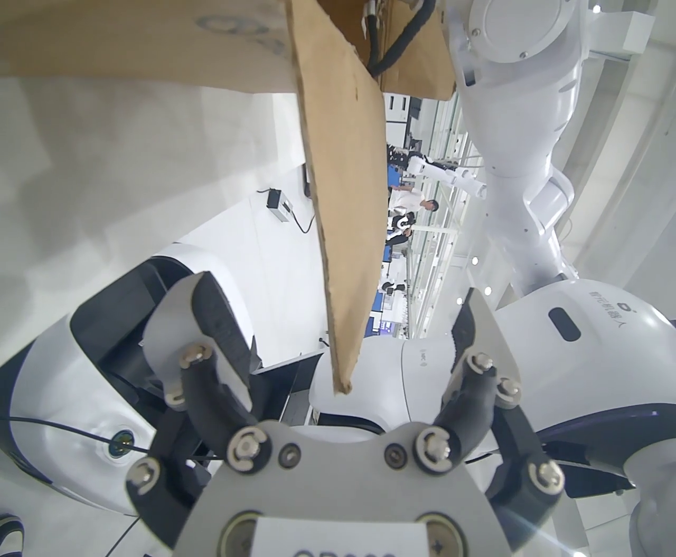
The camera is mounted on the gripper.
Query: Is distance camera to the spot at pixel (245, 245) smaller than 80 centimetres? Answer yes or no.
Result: No.
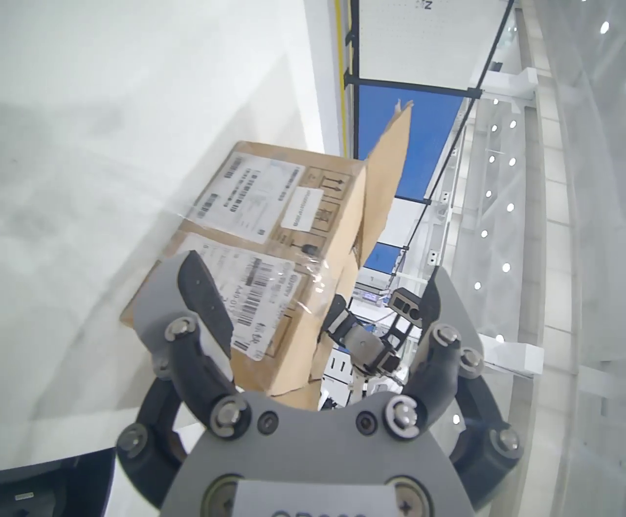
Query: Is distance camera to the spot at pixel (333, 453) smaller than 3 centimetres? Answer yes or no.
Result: No.
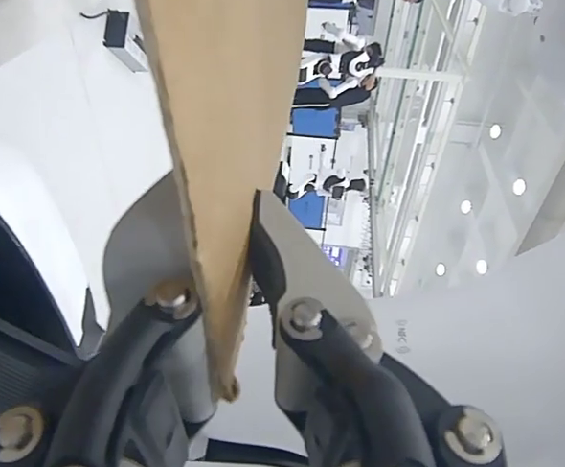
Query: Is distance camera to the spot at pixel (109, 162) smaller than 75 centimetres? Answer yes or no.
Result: No.
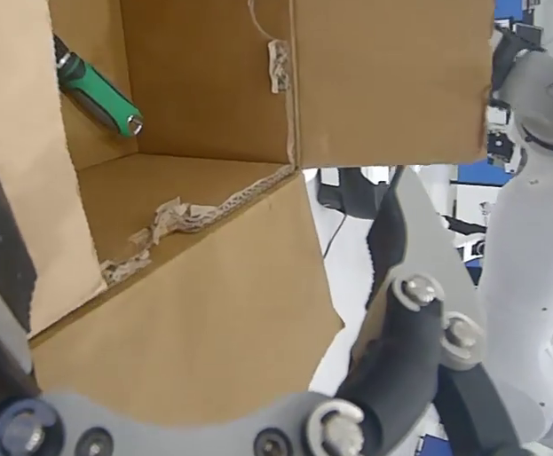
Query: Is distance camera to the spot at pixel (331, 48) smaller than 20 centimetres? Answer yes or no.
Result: No.
